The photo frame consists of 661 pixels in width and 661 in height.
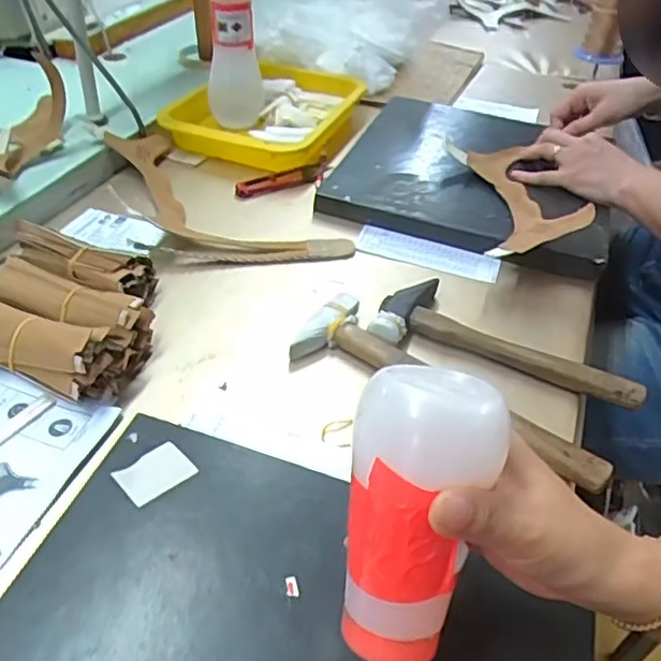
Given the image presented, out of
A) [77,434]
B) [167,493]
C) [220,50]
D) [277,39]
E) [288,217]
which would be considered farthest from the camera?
[277,39]

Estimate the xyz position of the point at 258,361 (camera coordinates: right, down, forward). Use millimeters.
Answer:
(-58, 25, 510)

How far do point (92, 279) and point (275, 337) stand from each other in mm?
154

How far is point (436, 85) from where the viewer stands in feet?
3.100

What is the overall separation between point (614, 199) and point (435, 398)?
498mm

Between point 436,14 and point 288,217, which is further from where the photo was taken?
point 436,14

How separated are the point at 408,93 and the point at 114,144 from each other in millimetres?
423

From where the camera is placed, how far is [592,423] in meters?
0.666

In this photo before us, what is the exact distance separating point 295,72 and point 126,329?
0.549 metres

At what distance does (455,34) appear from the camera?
1.093m

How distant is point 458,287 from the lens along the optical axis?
60.0 centimetres

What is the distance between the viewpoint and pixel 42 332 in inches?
17.74

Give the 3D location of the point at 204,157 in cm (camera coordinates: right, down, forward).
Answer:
(-15.0, -20.7, 75.6)

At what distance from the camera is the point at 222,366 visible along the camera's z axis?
496 millimetres

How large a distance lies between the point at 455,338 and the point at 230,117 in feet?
1.612

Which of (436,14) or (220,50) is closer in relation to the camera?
(220,50)

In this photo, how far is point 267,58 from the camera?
2.918 ft

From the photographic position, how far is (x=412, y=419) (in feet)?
0.864

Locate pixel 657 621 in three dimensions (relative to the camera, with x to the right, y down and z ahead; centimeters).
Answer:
(15.4, 13.7, 29.8)

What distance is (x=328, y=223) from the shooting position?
0.673 metres

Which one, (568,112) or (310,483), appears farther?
(568,112)

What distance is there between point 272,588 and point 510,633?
0.417 ft

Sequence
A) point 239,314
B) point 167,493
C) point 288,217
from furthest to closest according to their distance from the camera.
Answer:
point 288,217 > point 239,314 > point 167,493
